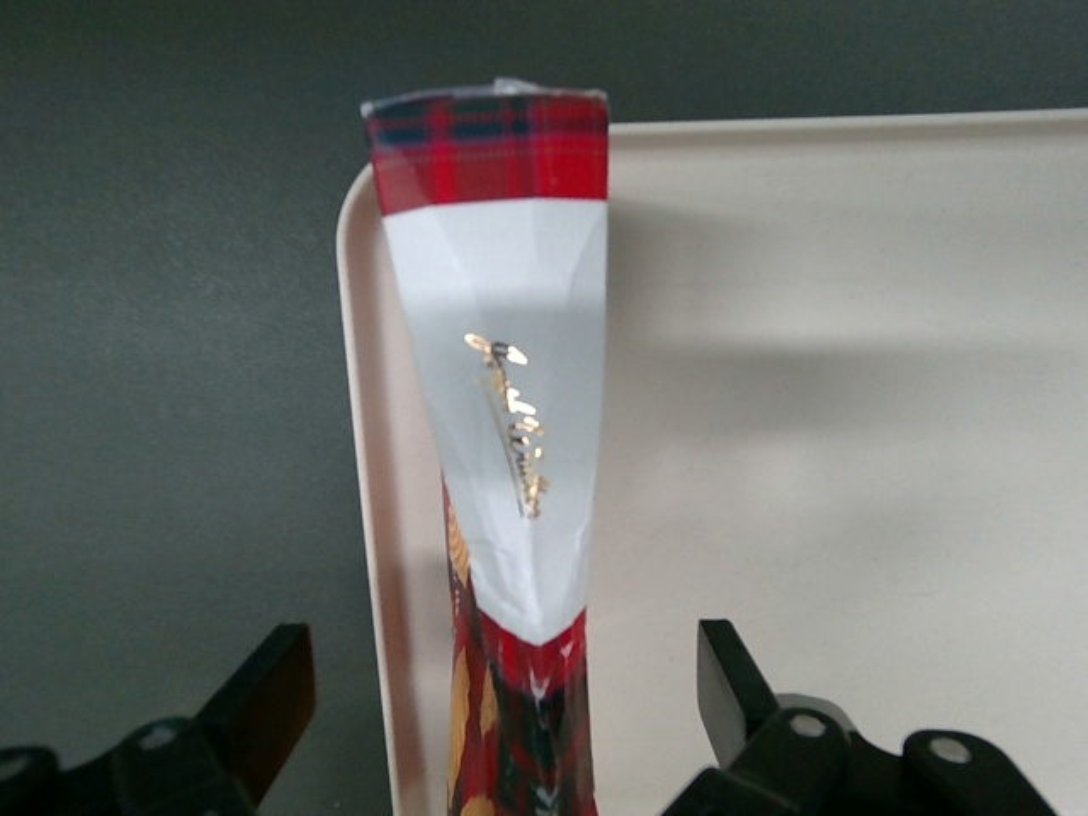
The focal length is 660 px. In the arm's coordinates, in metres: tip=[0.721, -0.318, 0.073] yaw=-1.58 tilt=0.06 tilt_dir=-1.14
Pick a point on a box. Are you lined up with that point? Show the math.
Box: at (495, 340)
Spot straight below the gripper: (500, 627)
Gap right in the image ≈ 0.001 m
Gap up in the image ≈ 0.072 m
Image right, in the arm's axes = (cos(yaw), sin(yaw)) = (cos(-1.58), sin(-1.58)) = (-0.009, -1.000)
Image up, in the arm's axes = (-sin(yaw), cos(yaw)) = (1.000, -0.009)
Move = gap right * image right + gap up * image up = 0.001 * (-0.009, -1.000) + 0.072 * (1.000, -0.009) = (0.072, -0.002) m
New position = tip + move = (0.721, -0.318) + (0.072, -0.002) = (0.793, -0.320) m
Length of the move = sqrt(0.072^2 + (-0.002)^2) = 0.072 m
Lined up (within 0.02 m)? 0.072 >= 0.02, so no
